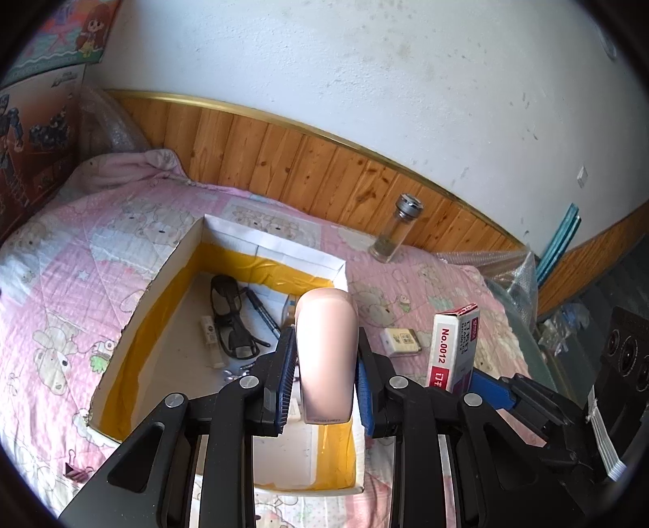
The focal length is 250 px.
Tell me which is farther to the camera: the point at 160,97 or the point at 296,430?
the point at 160,97

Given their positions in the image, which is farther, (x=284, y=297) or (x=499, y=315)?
(x=499, y=315)

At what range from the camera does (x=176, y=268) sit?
27.5 centimetres

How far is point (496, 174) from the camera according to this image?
0.646 m

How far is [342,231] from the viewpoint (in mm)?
695

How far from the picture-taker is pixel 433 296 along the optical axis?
2.102 ft

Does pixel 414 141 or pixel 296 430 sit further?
pixel 414 141

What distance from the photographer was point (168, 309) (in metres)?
0.276

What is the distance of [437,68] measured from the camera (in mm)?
439

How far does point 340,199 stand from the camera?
684 mm

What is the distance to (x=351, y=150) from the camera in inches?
23.30

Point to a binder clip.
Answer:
[77, 471]

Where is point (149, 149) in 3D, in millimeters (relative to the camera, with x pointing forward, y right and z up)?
(495, -454, 319)

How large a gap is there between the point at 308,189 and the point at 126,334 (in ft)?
1.896

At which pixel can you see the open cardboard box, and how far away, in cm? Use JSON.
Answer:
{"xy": [280, 247], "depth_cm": 35.3}

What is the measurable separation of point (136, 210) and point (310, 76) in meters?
0.501

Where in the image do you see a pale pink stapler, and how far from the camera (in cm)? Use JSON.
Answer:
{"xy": [326, 353], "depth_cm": 8.8}

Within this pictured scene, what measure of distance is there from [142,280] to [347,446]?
374 millimetres

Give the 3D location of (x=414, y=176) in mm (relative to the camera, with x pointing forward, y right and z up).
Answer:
(646, 267, 267)

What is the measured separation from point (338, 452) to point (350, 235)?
0.565 meters
